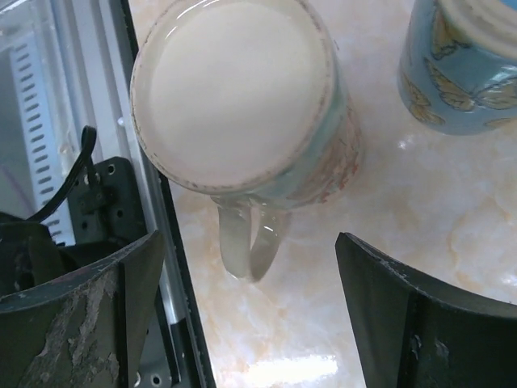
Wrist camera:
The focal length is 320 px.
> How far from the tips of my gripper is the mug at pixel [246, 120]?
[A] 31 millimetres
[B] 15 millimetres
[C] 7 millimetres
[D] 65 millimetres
D
